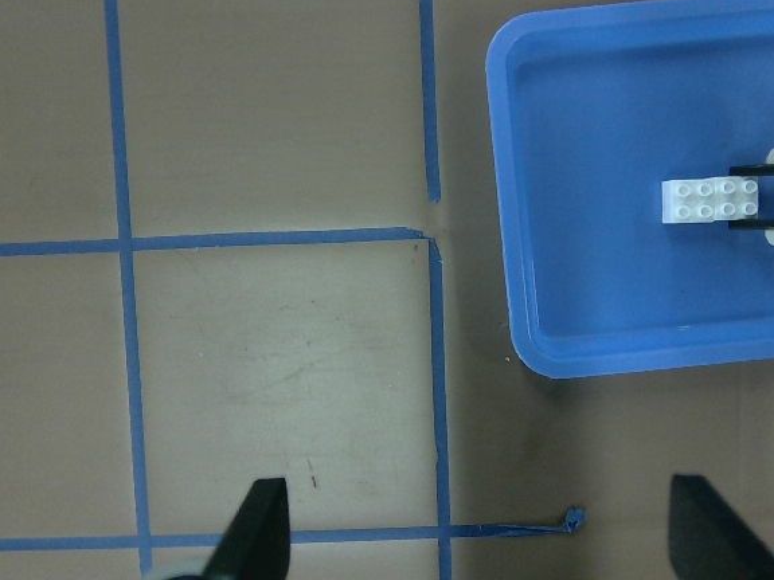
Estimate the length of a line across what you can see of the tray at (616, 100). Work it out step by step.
True size ≈ 26.3 cm
Opposite edges: (670, 0), (704, 362)
Size in the image = sqrt((704 - 670)^2 + (362 - 0)^2) = 364 px
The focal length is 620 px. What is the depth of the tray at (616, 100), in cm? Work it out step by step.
Distance from the camera = focal length * true size / size in the image = 620 * 26.3 / 364 = 44.8 cm
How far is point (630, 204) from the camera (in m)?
0.483
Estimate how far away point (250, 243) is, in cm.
48.8
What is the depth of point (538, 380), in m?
0.493
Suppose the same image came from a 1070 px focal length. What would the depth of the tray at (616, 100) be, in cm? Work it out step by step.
Distance from the camera = focal length * true size / size in the image = 1070 * 26.3 / 364 = 77.3 cm
